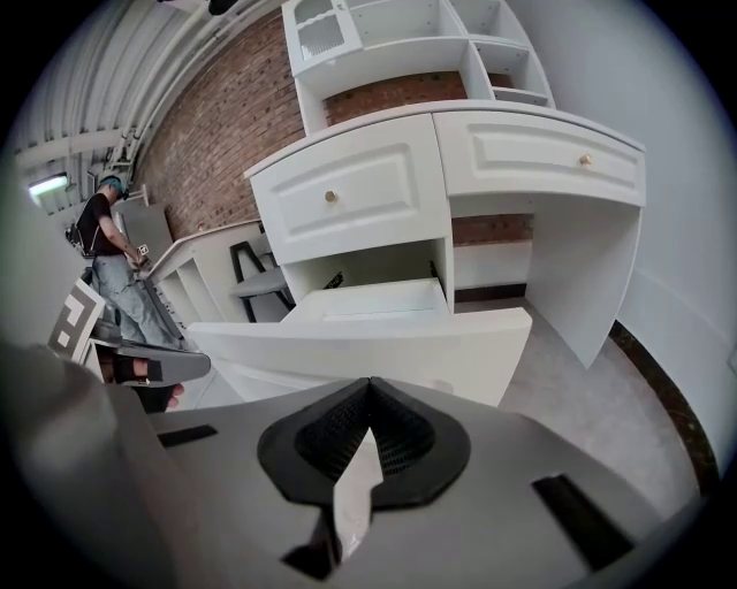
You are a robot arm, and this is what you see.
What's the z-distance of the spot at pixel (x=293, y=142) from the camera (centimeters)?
80 centimeters

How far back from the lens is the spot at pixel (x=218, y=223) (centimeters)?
115 centimeters

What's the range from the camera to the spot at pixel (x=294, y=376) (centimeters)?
18 centimeters

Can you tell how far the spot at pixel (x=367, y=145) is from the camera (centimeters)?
24 centimeters

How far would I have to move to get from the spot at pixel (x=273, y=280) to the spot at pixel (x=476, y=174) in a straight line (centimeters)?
71 centimeters

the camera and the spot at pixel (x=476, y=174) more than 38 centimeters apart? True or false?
false

